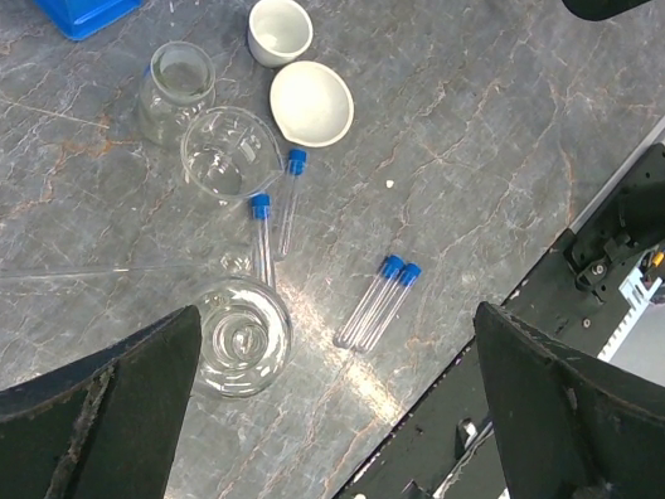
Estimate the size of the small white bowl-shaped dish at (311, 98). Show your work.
Real size ~ 6.6 cm
Edge pixels: (291, 63), (332, 144)
Size in pixels = sqrt((332 - 291)**2 + (144 - 63)**2) = 91 px
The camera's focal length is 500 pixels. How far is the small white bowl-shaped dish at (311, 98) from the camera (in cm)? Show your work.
Depth = focal length * real size / size in pixels = 500 * 6.6 / 91 = 36.3 cm
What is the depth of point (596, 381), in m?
0.085
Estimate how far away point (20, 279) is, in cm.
30.2
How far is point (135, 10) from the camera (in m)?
0.345
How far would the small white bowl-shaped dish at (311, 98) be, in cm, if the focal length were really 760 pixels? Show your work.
Depth = focal length * real size / size in pixels = 760 * 6.6 / 91 = 55.1 cm
